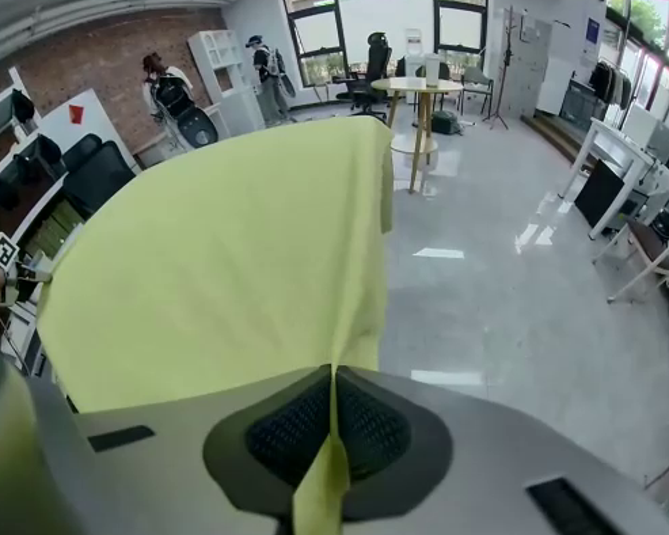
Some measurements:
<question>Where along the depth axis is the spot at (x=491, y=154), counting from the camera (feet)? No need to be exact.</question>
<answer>8</answer>
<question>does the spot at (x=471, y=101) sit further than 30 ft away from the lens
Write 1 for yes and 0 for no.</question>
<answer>0</answer>
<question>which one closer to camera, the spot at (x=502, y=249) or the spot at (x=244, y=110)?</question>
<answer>spot at (x=502, y=249)</answer>
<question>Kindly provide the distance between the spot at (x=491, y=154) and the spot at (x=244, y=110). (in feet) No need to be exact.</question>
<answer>15</answer>
